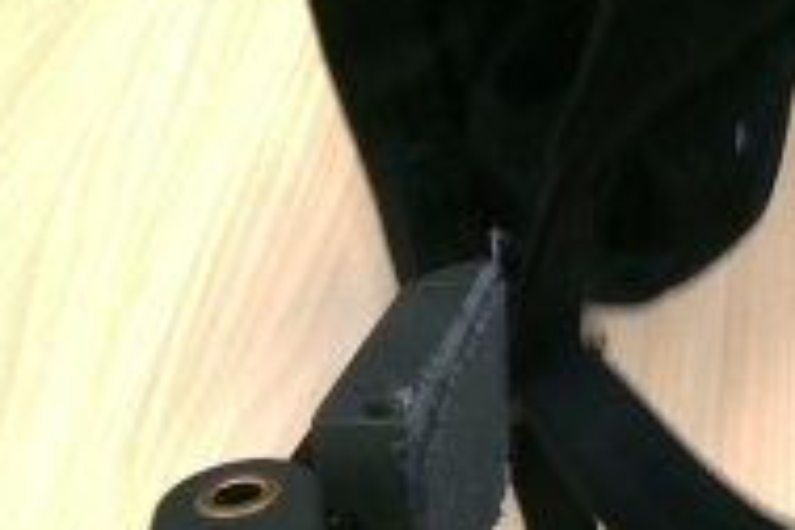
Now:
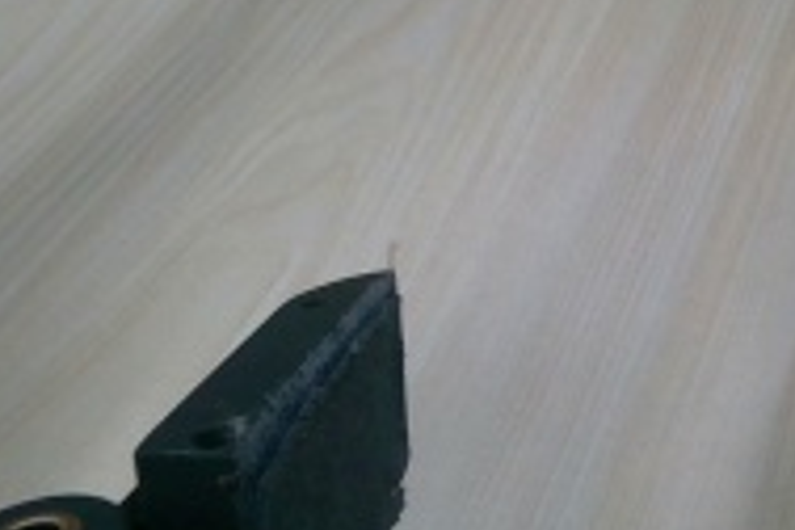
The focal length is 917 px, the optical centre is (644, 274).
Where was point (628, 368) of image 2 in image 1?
out of view
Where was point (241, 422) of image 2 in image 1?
on the gripper
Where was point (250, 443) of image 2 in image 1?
on the gripper
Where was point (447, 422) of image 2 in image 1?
out of view
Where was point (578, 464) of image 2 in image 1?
out of view
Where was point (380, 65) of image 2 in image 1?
hidden
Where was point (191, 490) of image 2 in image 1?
on the gripper
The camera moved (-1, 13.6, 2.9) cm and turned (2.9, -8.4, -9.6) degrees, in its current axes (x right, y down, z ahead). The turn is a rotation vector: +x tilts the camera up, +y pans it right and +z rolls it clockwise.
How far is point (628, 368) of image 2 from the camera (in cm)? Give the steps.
In image 1: out of view, so can't triangulate
Depth ≈ 20.1 cm
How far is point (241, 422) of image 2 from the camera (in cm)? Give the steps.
In image 1: it moves with the camera, so can't triangulate
Depth ≈ 7.0 cm
